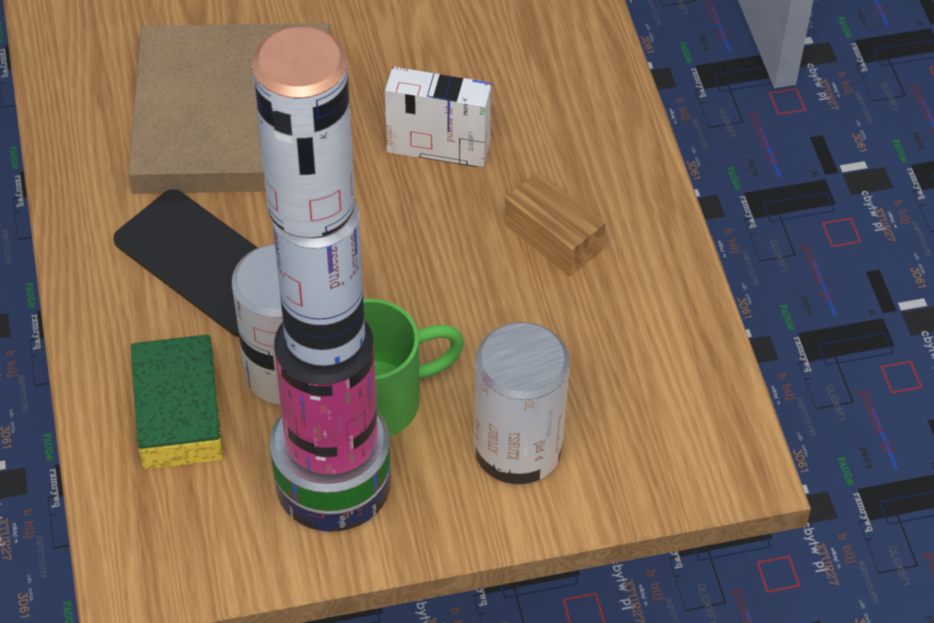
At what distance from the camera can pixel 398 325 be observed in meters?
1.530

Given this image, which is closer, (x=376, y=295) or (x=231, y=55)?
(x=376, y=295)

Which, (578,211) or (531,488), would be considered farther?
(578,211)

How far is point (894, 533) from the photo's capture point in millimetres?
2533

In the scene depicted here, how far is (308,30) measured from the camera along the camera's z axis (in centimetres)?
115.8

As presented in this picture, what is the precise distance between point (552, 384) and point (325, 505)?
183mm

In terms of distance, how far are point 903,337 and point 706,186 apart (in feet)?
1.152

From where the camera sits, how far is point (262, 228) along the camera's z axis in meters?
1.659

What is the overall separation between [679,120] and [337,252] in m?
1.733

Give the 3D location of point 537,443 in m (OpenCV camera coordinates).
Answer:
(0.050, 0.094, 1.473)

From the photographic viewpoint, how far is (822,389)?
104.63 inches

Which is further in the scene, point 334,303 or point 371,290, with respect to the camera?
point 371,290

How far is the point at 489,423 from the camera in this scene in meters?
1.465

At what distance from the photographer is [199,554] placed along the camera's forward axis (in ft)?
4.868

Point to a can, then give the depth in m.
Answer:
(520, 402), 1.427 m

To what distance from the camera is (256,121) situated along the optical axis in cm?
169.2

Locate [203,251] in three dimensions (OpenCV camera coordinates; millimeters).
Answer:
(-209, -48, 1634)

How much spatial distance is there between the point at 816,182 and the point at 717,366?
132.8 cm
